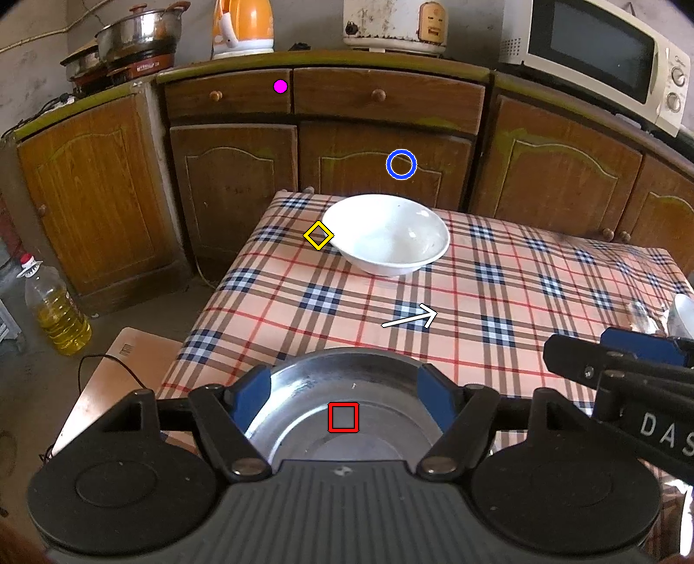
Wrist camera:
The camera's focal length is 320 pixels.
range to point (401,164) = 0.628 m
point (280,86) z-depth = 0.543 m
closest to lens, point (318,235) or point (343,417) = point (343,417)
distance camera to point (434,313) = 0.348 m
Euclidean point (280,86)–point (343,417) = 0.610 m
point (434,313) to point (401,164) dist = 0.405 m
